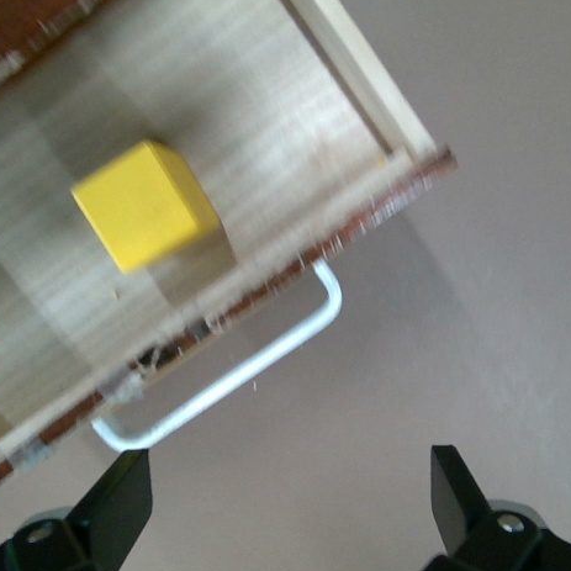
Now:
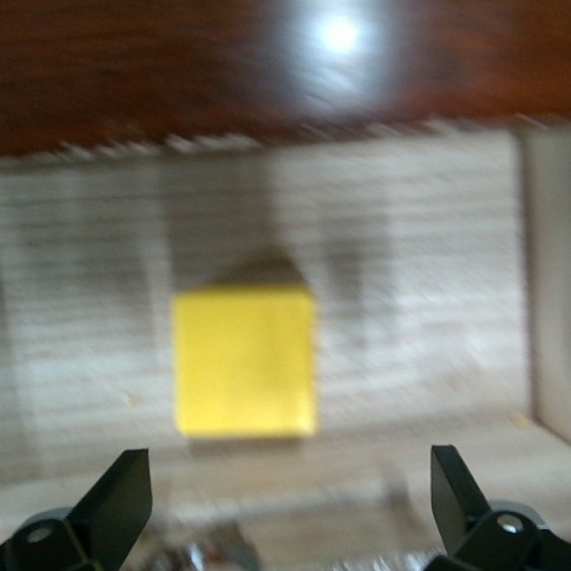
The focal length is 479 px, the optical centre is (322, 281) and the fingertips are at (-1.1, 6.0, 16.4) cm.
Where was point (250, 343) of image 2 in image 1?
[134, 195]
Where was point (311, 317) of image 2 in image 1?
[162, 157]
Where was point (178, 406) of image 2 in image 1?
[114, 256]
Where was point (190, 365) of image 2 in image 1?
[106, 230]
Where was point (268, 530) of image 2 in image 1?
[216, 310]
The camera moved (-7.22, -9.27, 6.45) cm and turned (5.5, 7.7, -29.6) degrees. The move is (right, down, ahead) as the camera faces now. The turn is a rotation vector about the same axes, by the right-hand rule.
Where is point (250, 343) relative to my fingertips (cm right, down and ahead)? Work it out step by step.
Match in image 1: (134, 195)
Lens distortion: small
Without the rotation = (134, 195) rotated by (-5.5, -7.7, 29.6) degrees = (123, 136)
Shift in y = 136 − 343 = -207 px
Pixels from centre = 136 − 281 = -145 px
Depth = (focal length × move down − pixels from centre × move ahead) / shift = (479 × (-9.27) − (-145) × 6.45) / (-207) = (-4440.33 − (-935.25)) / (-207) = -3505.08 / (-207) = 16.9 cm
Right of the camera = (x − centre x) × depth / focal length = (250 − 322) × 16.9 / 479 = -2.5 cm
Down from the camera = (y − centre y) × depth / focal length = (343 − 281) × 16.9 / 479 = 2.2 cm
From the fingertips = (right, down, depth) − fingertips = (-2.5, 2.2, 16.9) − (-1.1, 6.0, 16.4) = (-1.4, -3.8, 0.5) cm
Is that point where the fingertips would close? no
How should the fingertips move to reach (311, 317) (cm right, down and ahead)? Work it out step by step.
Match in image 1: (162, 157)
Lens distortion: small
Without the rotation = (162, 157) rotated by (-5.5, -7.7, 29.6) degrees = (169, 119)
Shift in y = 119 − 317 = -198 px
Pixels from centre = 119 − 281 = -162 px
Depth = (focal length × move down − pixels from centre × move ahead) / shift = (479 × (-9.27) − (-162) × 6.45) / (-198) = (-4440.33 − (-1044.9)) / (-198) = -3395.43 / (-198) = 17.1 cm
Right of the camera = (x − centre x) × depth / focal length = (311 − 322) × 17.1 / 479 = -0.4 cm
Down from the camera = (y − centre y) × depth / focal length = (317 − 281) × 17.1 / 479 = 1.3 cm
From the fingertips = (right, down, depth) − fingertips = (-0.4, 1.3, 17.1) − (-1.1, 6.0, 16.4) = (0.7, -4.7, 0.7) cm
Is that point where the fingertips would close? no
